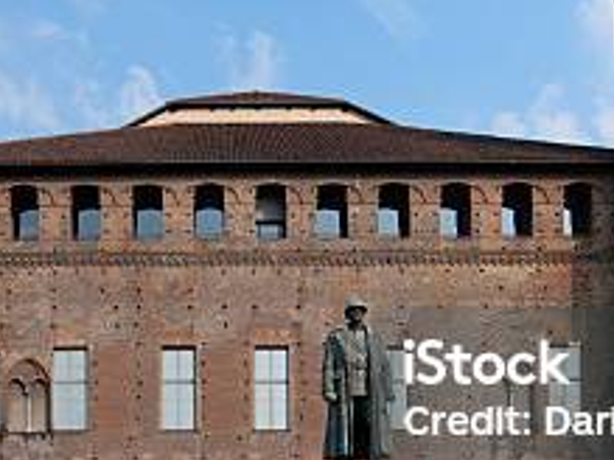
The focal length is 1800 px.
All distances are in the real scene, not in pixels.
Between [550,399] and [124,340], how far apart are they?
10716 millimetres

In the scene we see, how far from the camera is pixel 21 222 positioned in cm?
4550

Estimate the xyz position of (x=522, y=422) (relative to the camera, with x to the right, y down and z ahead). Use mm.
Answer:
(5324, 4747, 44881)

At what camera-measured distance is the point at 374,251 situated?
45083 mm

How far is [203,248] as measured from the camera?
4487 cm

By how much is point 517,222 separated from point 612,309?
134 inches

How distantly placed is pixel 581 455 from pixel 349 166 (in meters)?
9.16

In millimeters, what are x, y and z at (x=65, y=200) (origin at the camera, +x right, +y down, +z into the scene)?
(-6016, -734, 44719)

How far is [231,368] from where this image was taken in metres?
44.4

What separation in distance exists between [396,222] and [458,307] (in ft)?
9.32

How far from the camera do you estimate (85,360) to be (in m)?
44.4

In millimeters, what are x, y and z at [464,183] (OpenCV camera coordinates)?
(3915, -1157, 45283)

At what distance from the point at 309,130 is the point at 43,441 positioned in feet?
38.2

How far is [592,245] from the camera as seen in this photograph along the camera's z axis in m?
45.4

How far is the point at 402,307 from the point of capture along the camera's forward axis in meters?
44.7

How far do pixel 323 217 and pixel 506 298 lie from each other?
504cm

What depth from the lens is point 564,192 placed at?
150ft

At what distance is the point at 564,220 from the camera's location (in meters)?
45.8
